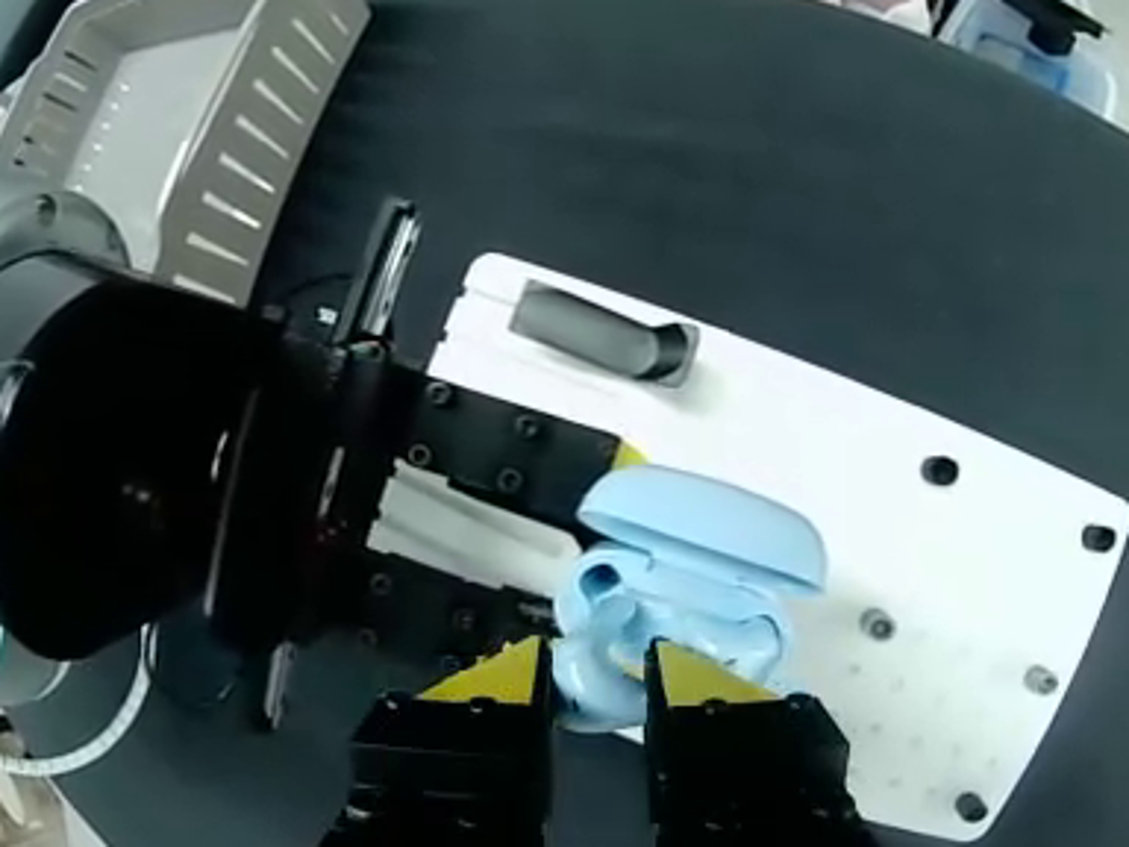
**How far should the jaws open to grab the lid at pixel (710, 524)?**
About 16 millimetres.

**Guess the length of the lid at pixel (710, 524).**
About 45 millimetres.

